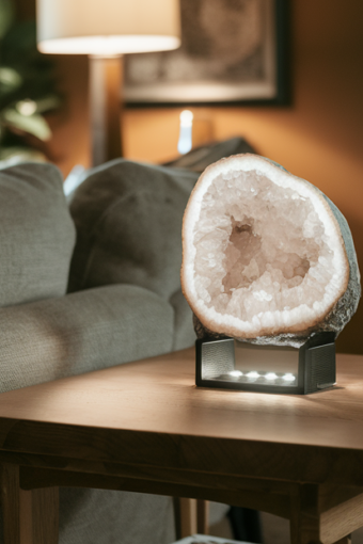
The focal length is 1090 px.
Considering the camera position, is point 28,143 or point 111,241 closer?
point 111,241

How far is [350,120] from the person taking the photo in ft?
14.0

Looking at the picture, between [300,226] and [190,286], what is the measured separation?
0.16 m

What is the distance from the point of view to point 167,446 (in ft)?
3.57

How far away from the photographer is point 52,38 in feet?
12.3

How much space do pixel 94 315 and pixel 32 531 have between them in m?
0.36

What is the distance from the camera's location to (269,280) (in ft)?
4.31

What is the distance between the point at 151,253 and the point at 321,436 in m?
0.80

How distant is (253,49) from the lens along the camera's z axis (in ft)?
14.6

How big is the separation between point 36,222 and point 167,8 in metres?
2.36

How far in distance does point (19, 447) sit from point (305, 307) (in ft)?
1.18

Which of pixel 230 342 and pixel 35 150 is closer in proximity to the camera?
pixel 230 342

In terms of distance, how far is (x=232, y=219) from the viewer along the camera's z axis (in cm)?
135

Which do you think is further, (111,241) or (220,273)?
(111,241)

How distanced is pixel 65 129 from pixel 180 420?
13.1ft

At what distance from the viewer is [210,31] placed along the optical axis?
454 cm

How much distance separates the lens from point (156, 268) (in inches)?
71.1

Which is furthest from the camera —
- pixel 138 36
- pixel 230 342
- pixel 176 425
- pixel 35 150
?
pixel 35 150

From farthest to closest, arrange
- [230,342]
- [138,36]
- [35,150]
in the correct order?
1. [35,150]
2. [138,36]
3. [230,342]

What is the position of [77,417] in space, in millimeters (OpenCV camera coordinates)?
(-109, 153, 1174)

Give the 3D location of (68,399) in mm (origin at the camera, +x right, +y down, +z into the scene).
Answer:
(-128, 145, 1269)

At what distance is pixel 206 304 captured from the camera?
1.35 meters

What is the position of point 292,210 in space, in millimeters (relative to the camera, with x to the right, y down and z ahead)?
(133, -73, 1307)
